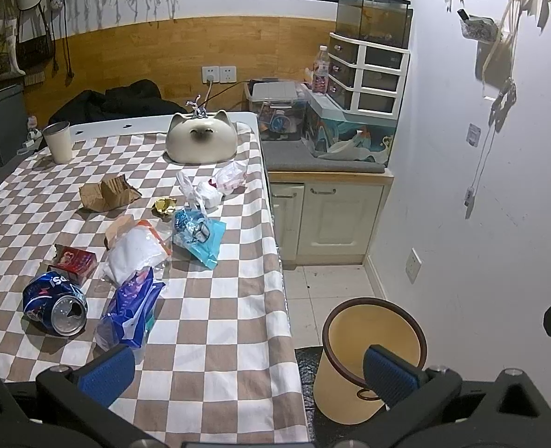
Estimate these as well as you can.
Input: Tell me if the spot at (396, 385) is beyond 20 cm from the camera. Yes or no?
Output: No.
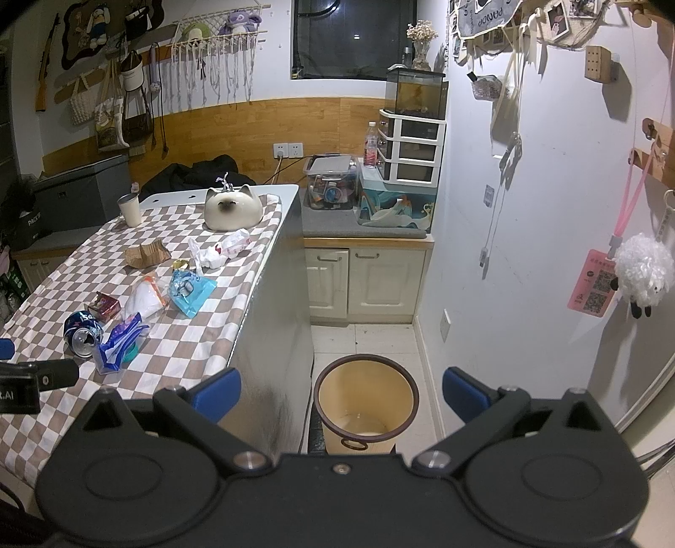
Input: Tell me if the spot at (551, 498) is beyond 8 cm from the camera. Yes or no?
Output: No.
